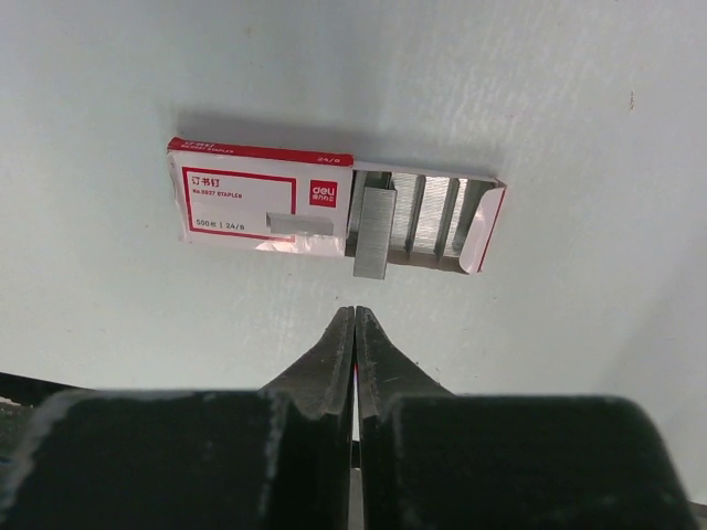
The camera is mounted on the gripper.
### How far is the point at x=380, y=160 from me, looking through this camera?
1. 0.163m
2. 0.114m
1

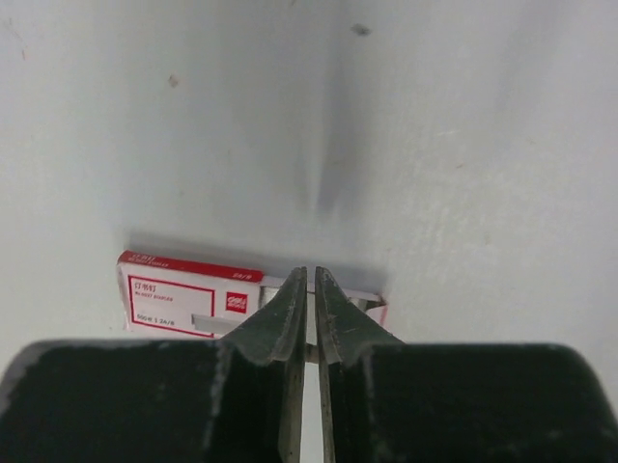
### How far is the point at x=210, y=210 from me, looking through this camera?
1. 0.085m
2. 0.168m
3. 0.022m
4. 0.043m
2

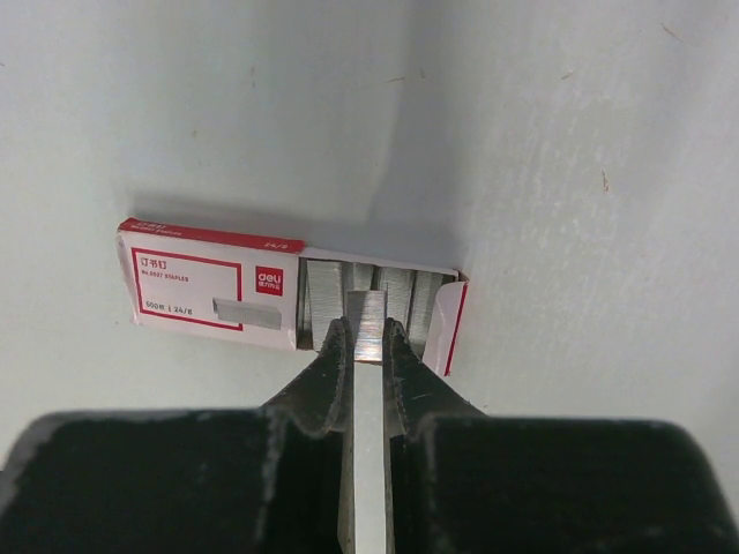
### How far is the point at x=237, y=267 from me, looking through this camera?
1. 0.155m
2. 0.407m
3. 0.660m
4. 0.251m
1

